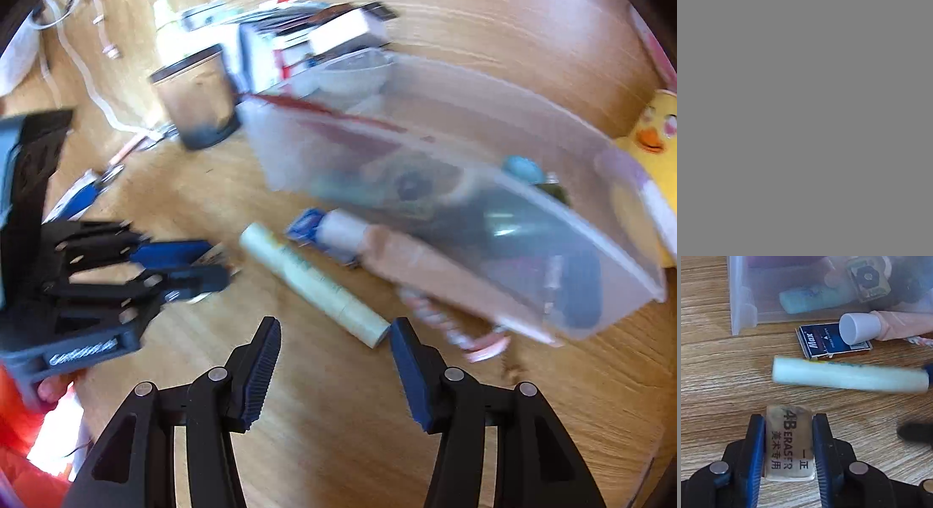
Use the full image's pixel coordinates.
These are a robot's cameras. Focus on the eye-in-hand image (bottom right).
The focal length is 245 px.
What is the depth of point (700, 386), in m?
0.138
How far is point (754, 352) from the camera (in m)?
0.159
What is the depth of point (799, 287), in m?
0.148
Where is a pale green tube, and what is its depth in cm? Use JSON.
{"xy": [849, 378], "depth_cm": 14.4}
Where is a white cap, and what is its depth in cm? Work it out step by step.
Location: (859, 328)
Opposite edges: (859, 312), (861, 342)
Size in the image = sqrt((861 - 859)^2 + (342 - 312)^2) = 30 px
True size: about 1.9 cm
Depth = focal length * true size / size in the image = 245 * 1.9 / 30 = 15.5 cm
